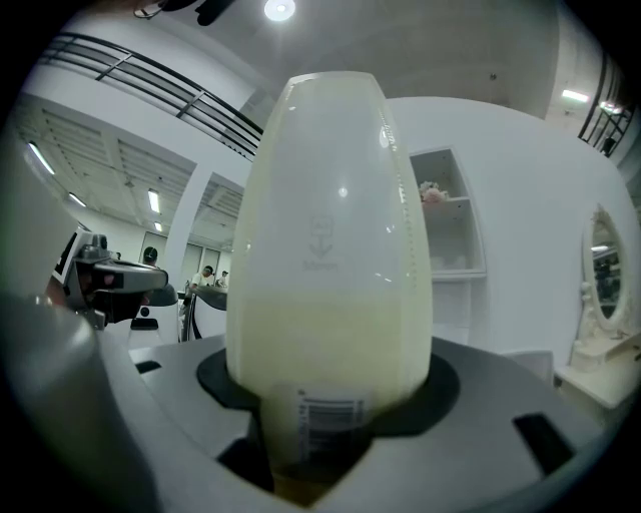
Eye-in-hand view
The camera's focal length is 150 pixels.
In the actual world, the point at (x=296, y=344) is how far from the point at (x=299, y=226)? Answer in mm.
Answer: approximately 50 millimetres
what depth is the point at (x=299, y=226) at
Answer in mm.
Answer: approximately 67 millimetres
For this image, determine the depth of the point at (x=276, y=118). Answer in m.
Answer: approximately 0.083 metres
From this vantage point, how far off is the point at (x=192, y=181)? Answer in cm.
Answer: approximately 127.7 centimetres
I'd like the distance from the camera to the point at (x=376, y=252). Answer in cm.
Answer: approximately 6.2 centimetres
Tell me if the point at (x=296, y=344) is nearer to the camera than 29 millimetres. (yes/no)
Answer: no
